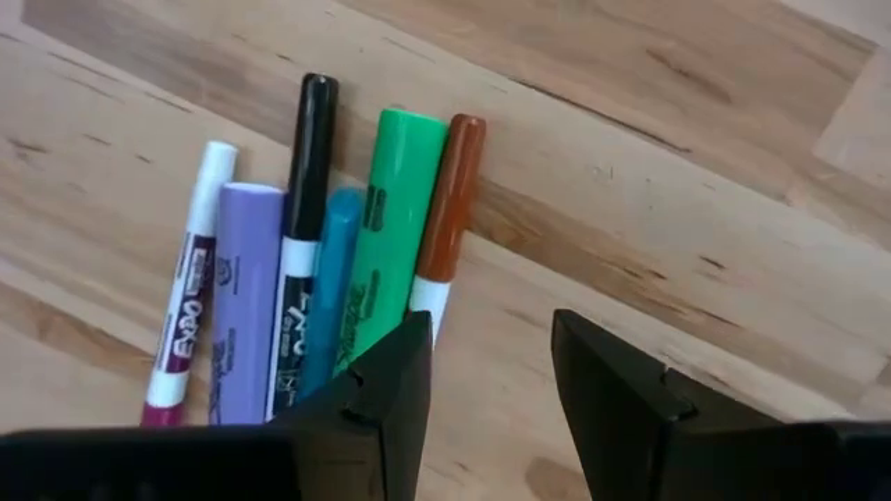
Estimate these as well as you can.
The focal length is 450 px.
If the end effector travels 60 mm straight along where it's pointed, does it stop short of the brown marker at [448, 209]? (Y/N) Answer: N
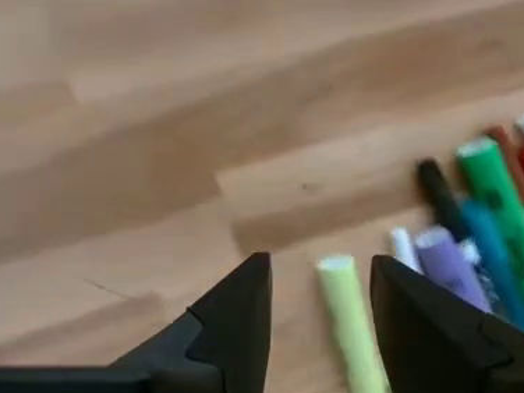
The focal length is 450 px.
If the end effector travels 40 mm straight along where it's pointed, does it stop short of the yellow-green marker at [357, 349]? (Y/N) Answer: Y
